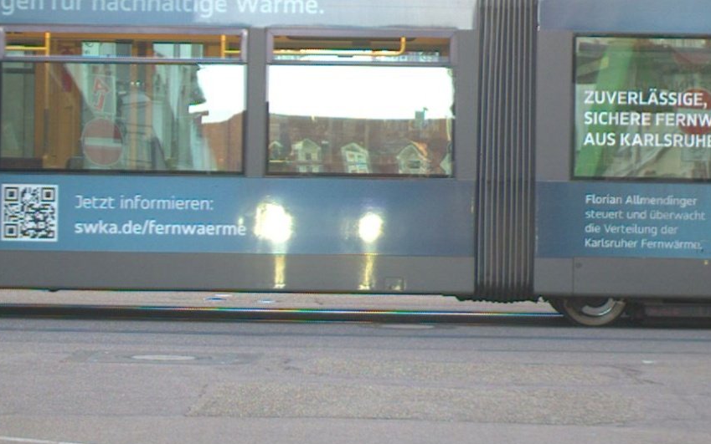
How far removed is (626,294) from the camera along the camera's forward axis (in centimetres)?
2447

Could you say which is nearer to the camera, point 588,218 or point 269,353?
point 269,353

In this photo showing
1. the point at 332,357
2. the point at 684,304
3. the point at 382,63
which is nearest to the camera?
the point at 332,357

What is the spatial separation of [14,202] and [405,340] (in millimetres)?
3599

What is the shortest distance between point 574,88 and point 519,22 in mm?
734

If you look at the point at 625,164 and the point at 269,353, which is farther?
the point at 625,164

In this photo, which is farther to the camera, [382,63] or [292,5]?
[382,63]

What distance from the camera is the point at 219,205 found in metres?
24.5

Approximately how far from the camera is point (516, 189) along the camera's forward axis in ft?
80.3

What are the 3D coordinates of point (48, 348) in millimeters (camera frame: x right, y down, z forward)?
(-2354, 968, 22063)

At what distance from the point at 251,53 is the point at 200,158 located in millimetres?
2661

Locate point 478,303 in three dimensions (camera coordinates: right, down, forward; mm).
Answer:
(1049, 691, 24447)

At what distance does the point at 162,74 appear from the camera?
2444cm

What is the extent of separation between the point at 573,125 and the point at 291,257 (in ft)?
8.70

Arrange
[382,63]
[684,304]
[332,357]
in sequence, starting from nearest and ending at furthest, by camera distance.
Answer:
[332,357] → [684,304] → [382,63]

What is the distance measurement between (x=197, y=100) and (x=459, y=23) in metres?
3.56

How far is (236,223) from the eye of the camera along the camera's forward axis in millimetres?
24470

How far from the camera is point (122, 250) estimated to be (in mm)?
24491

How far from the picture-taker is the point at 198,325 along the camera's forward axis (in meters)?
25.2

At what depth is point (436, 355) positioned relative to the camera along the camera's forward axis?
22.4m

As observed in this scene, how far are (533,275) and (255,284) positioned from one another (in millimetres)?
2377

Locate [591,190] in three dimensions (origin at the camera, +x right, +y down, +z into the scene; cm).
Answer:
(201, -27, 2447)

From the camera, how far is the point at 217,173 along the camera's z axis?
24.5m
